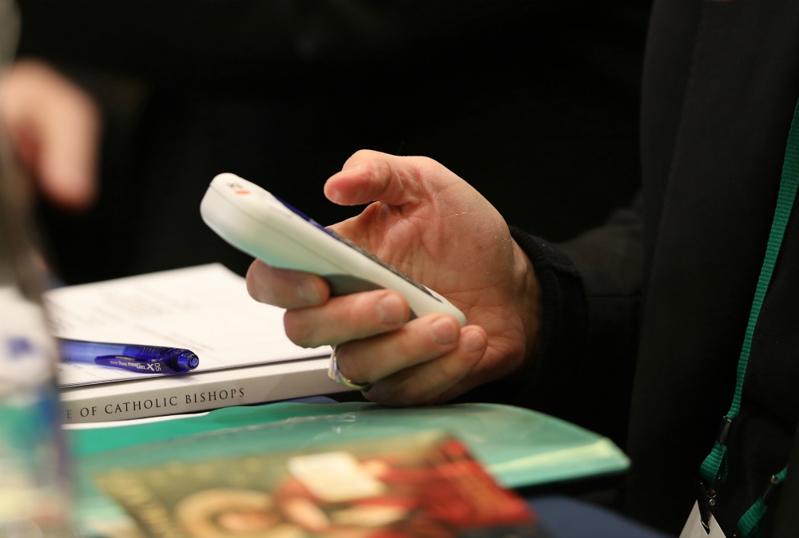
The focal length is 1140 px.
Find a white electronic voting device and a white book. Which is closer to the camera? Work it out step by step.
White electronic voting device: at (305, 245), depth: about 57.6 cm
White book: at (193, 326), depth: about 75.7 cm
Comparison: 57.6 < 75.7
Answer: white electronic voting device
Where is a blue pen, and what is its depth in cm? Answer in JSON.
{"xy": [129, 356], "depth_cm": 66.9}
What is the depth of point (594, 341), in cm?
78.3
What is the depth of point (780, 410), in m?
0.67
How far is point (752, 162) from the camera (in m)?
0.74
